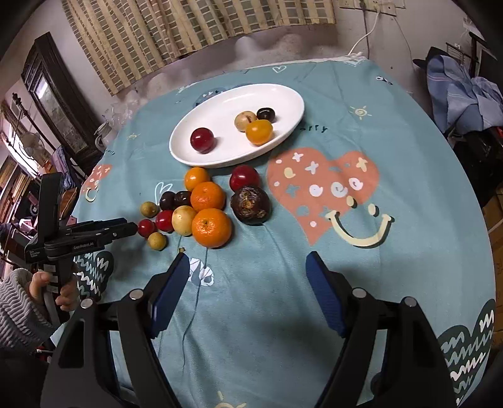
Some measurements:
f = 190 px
Seen by the camera, which item is not farther left, the brown wrinkled fruit at (250, 203) or the small yellow fruit at (157, 241)?
the brown wrinkled fruit
Would the centre of the photo get closer to the small yellow fruit at (157, 241) if the small yellow fruit at (157, 241) were nudged slightly leftward?
no
